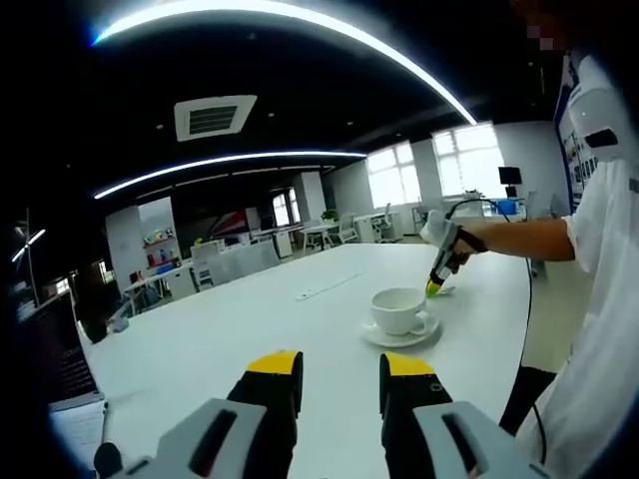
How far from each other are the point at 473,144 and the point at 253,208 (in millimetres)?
5462

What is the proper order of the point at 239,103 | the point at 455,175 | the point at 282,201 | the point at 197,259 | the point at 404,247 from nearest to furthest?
1. the point at 404,247
2. the point at 239,103
3. the point at 197,259
4. the point at 455,175
5. the point at 282,201

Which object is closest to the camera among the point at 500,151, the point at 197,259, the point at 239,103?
the point at 239,103

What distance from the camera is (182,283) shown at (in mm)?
2369

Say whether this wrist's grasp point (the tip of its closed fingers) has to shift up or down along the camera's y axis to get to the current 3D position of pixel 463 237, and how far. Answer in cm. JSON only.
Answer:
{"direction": "up", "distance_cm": 9.6}

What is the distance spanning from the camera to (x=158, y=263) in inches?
107.34

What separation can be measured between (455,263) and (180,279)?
10.285ft

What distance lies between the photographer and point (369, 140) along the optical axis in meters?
4.066

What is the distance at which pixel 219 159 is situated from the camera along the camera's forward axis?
120.58 inches

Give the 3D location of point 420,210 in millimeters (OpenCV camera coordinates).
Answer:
(1991, -1142, 4597)

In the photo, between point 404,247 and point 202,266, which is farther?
point 202,266

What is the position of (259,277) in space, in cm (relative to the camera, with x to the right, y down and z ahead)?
(-37.9, 9.5, 98.9)

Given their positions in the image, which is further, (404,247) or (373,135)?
(373,135)

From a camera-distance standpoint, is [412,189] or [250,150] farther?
[412,189]

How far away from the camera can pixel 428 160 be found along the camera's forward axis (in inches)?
159.94

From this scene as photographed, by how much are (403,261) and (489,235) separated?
0.457 metres

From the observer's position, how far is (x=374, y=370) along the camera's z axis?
0.284m

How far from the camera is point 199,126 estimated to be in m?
1.741

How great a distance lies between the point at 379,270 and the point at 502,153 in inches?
167.33

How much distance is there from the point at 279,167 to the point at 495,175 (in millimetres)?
5093

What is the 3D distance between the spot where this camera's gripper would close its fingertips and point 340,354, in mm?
245

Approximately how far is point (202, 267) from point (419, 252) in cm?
278.1

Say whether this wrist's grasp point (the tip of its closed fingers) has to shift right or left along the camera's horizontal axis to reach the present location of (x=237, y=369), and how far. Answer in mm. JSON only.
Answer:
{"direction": "left", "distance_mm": 183}

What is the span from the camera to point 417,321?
0.316 metres

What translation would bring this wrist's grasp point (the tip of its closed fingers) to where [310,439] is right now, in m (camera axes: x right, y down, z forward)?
(-0.028, 0.161, 0.053)

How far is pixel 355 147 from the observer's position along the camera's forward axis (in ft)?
15.463

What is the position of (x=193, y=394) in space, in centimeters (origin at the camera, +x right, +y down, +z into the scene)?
(-25.0, 23.8, 24.7)
